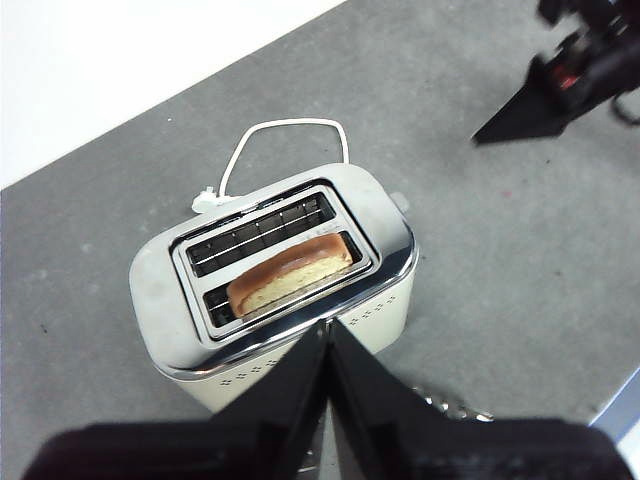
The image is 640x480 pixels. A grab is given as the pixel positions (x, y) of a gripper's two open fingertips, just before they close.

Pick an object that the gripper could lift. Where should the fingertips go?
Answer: [[275, 250], [308, 306]]

